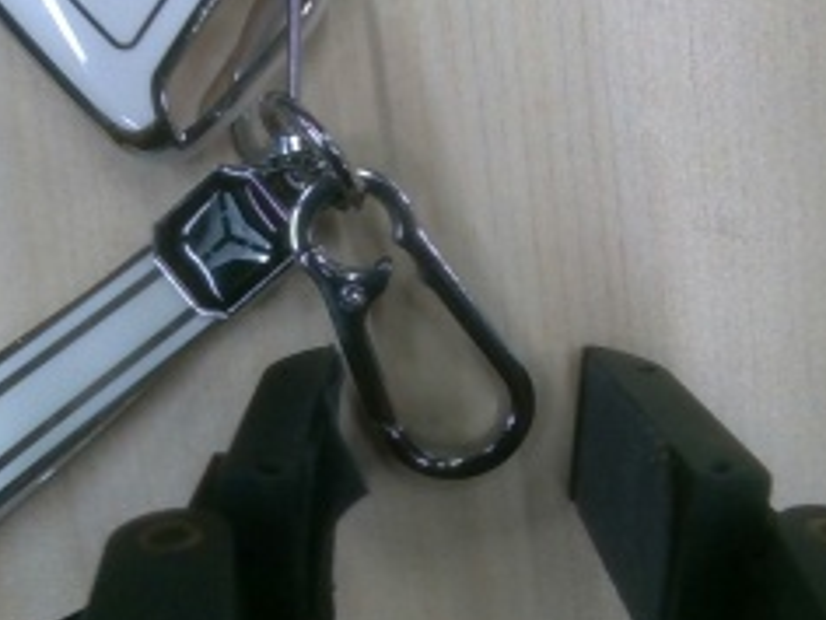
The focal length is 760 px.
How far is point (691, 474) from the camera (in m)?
0.068
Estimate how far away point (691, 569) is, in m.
0.069
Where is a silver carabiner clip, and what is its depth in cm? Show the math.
Position in the image: (348, 285)
Edge pixels: (310, 186), (494, 463)
Apparent size = sqrt((494 - 310)^2 + (463 - 186)^2) = 333 px
True size ≈ 4.6 cm
Distance = focal length * true size / apparent size = 760 * 4.6 / 333 = 10.5 cm
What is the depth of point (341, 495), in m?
0.091
